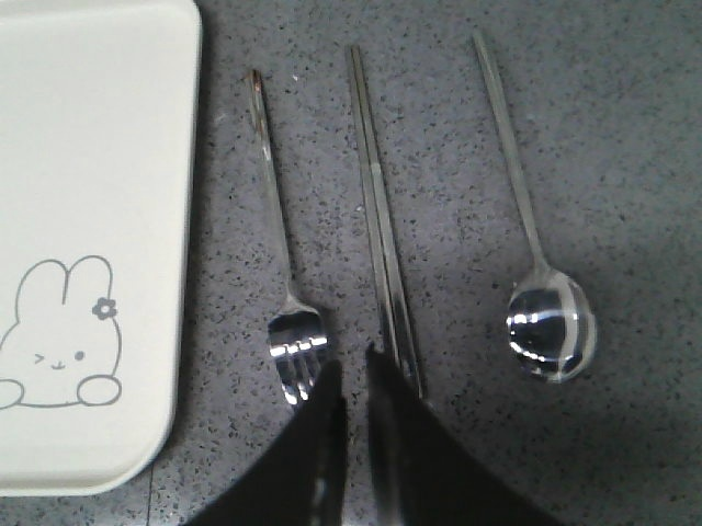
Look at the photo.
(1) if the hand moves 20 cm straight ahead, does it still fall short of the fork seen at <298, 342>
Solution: No.
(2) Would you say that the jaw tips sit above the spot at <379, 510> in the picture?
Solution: Yes.
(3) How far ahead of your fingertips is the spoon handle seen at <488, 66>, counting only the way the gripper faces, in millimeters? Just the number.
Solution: 199
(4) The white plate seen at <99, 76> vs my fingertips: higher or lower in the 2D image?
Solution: Higher.
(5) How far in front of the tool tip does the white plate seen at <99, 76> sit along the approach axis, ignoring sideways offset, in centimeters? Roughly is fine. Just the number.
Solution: 22
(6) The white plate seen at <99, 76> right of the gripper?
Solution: No.
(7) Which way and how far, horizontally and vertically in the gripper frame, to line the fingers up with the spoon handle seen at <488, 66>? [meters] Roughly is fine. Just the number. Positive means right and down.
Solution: 0.07, -0.06
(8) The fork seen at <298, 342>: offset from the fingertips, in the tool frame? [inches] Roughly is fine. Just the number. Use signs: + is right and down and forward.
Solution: -1, 2, 4
